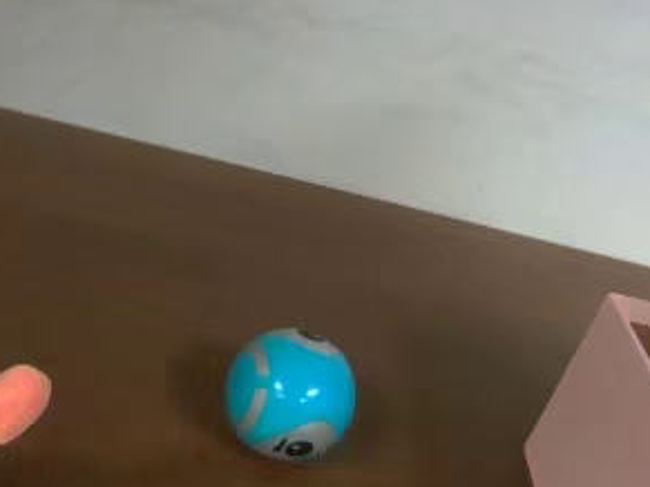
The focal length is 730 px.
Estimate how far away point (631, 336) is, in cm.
31.2
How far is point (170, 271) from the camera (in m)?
0.456
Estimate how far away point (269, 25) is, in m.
0.559
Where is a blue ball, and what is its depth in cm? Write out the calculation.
Position in the image: (291, 394)
Edge pixels: (290, 329), (290, 459)
Span in pixels = 459 − 329 = 130 px
Actual span ≈ 5.7 cm
Depth = focal length × actual span / span in pixels = 730 × 5.7 / 130 = 32.0 cm
